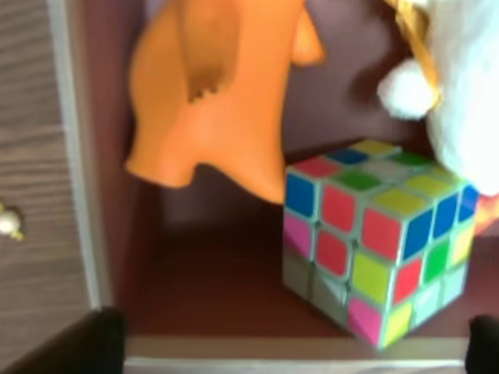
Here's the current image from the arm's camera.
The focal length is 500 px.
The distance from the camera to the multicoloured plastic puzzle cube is 16.9 cm.
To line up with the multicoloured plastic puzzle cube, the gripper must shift right.
